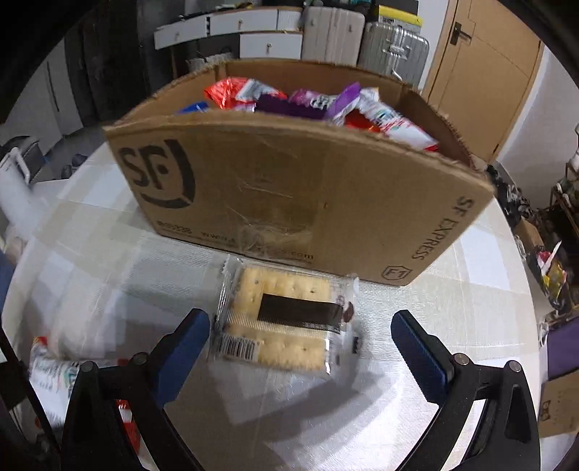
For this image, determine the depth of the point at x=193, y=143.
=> 7.7 cm
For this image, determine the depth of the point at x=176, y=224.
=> 13.3 cm
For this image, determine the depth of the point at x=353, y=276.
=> 14.4 cm
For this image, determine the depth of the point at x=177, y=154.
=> 8.3 cm
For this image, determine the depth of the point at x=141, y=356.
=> 6.1 cm
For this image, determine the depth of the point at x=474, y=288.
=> 15.3 cm
